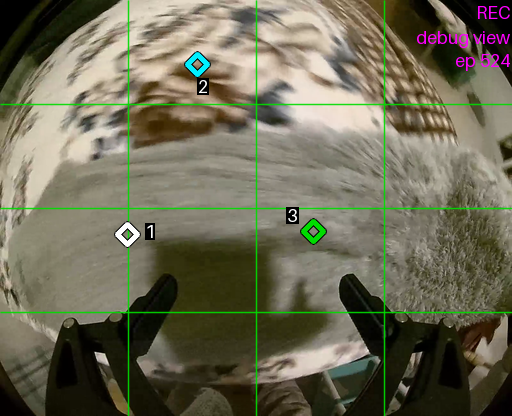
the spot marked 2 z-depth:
6.9 inches
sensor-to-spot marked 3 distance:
7.0 inches
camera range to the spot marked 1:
7.3 inches
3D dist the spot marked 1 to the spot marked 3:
7.7 inches
